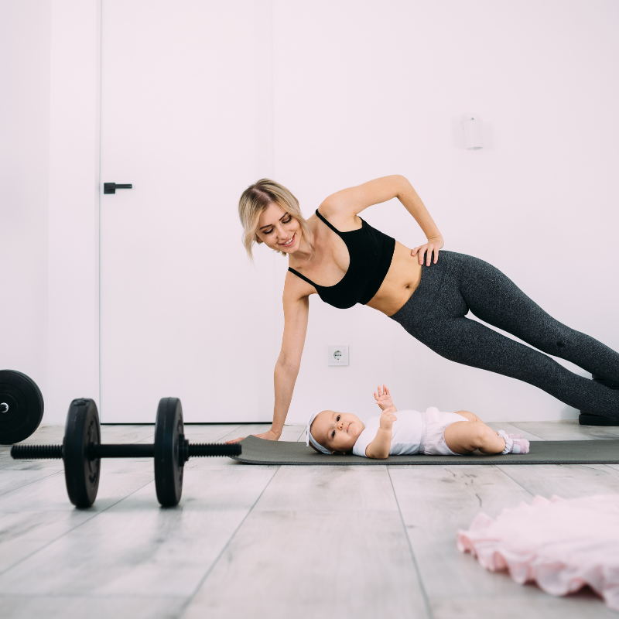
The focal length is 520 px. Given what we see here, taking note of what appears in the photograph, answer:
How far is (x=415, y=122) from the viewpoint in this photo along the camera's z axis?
2691 mm

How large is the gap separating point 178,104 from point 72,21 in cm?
70

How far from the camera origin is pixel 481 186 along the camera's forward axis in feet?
8.72

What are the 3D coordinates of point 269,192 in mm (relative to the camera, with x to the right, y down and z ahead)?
(-129, -381, 1672)

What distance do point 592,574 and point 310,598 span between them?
0.35 meters

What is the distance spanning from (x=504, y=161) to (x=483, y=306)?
123 cm

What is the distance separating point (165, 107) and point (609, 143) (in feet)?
7.66

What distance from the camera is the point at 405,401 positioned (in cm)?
261

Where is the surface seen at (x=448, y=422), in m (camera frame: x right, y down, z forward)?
(0.44, 0.36, 1.65)

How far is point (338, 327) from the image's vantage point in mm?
2641

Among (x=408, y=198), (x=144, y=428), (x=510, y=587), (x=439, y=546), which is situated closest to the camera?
(x=510, y=587)

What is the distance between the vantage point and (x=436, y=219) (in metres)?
2.65

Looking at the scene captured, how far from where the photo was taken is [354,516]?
39.6 inches

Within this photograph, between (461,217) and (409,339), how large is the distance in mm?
684

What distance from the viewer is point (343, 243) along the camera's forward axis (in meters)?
1.75

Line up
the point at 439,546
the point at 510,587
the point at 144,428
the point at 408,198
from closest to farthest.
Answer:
the point at 510,587 < the point at 439,546 < the point at 408,198 < the point at 144,428

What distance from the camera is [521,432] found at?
7.28 ft

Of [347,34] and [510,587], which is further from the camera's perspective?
[347,34]

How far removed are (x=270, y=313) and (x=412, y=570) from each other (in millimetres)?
2007

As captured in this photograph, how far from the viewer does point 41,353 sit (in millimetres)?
2672

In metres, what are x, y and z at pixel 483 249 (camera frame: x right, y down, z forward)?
(0.89, -0.31, 2.64)

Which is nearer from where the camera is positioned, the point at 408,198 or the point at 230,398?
the point at 408,198
